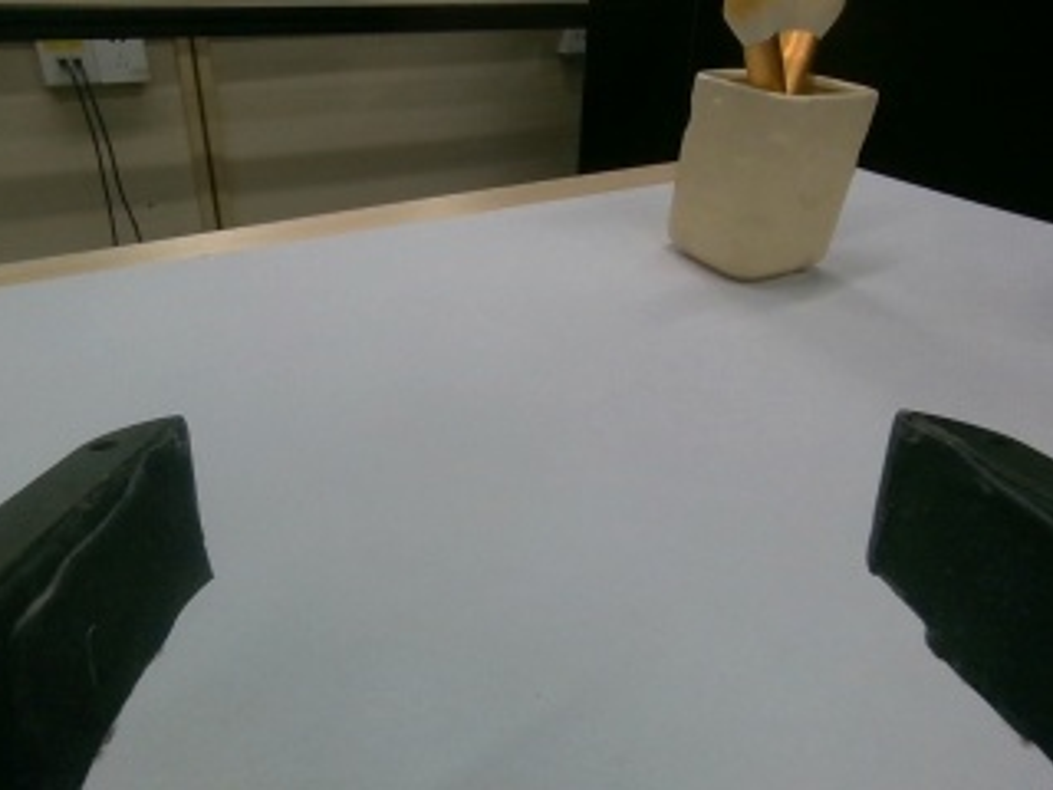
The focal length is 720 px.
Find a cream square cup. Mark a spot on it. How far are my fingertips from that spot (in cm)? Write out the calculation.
Where the fingertips would meet: pixel (525, 443), depth ≈ 11.4 cm
Cream square cup: pixel (771, 143), depth ≈ 38.6 cm
Ahead = object depth - fingertip depth = 38.6 - 11.4 = 27.2 cm
Right of the fingertips ≈ 15.7 cm
Down from the fingertips ≈ -14.5 cm
Straight-line distance = √(ahead² + right² + down²) = √(27.2² + 15.7² + (-14.5)²) = 34.6 cm
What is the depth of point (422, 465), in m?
0.28
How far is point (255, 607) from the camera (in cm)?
21.6
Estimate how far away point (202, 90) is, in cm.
136.9
